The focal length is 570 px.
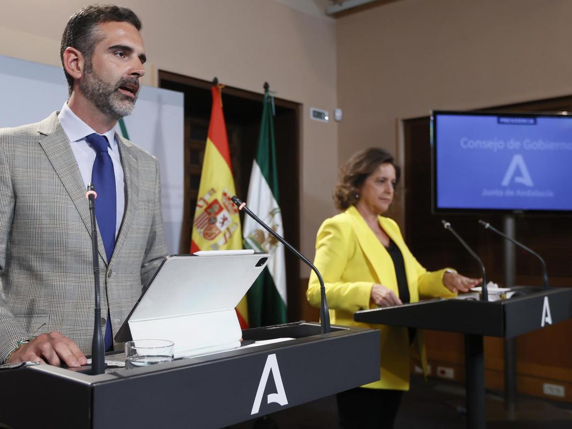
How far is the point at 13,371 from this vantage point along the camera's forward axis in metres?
0.98

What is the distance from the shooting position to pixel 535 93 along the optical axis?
4.51 meters

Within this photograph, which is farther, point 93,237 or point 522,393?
point 522,393

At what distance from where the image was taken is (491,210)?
415 cm

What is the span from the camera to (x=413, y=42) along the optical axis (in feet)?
17.1

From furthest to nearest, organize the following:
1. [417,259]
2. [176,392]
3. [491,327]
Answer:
[417,259], [491,327], [176,392]

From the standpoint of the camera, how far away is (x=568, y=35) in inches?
171

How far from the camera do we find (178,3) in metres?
4.31

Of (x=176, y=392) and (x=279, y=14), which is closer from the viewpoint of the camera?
(x=176, y=392)

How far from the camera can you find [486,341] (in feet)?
15.2

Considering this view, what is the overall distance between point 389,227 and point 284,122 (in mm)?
2647

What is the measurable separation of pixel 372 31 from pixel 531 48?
60.1 inches

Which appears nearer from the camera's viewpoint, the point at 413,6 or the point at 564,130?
the point at 564,130

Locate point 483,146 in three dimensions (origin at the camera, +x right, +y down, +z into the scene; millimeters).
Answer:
(1445, -495, 4186)

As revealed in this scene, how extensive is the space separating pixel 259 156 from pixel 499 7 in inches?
92.1

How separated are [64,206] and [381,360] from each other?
1.62 metres

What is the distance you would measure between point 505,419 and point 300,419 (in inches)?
54.7

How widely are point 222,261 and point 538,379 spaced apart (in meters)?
4.00

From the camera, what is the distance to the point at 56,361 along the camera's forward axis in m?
1.06

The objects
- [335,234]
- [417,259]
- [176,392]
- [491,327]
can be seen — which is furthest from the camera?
[417,259]

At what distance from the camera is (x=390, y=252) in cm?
284

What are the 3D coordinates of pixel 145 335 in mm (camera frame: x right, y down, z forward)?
(-273, 236, 1123)

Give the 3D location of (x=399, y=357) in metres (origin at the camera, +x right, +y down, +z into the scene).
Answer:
(0.52, 0.65, 2.60)
